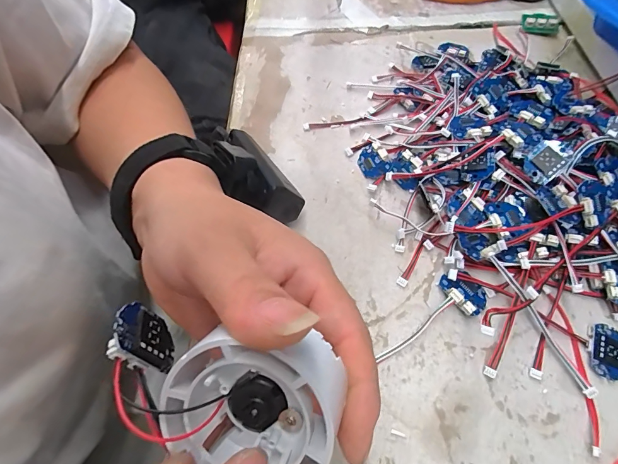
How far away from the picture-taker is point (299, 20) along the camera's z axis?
14.24 inches

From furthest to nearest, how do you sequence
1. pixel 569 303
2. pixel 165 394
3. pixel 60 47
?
pixel 60 47 > pixel 569 303 > pixel 165 394

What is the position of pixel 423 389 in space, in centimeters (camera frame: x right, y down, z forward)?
(6.2, 8.3, 18.5)

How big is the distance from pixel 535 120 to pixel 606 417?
0.181 meters

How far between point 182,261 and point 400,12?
1.214ft

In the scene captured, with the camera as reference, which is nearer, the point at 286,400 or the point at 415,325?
the point at 286,400

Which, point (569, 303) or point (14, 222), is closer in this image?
point (14, 222)

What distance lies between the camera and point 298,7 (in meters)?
0.377

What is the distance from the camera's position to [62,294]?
0.175m

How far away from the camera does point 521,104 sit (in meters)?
0.235

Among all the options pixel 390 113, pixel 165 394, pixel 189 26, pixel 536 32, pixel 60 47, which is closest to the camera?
pixel 165 394

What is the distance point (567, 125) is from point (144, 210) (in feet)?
0.910

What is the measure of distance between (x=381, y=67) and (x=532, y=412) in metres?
0.285

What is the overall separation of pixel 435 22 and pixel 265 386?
0.382 metres

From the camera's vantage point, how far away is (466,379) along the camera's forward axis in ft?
0.608

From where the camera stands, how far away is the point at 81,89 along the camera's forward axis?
0.240m

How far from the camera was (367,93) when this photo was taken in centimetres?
29.6

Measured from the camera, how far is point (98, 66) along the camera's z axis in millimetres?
241

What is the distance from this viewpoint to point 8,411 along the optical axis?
0.539ft

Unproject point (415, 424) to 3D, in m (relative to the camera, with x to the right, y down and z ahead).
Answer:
(0.056, 0.097, 0.178)

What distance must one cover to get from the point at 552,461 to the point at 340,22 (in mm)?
392

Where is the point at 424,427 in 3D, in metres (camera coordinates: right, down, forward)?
(0.060, 0.098, 0.177)

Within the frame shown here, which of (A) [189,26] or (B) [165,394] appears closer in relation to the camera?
(B) [165,394]
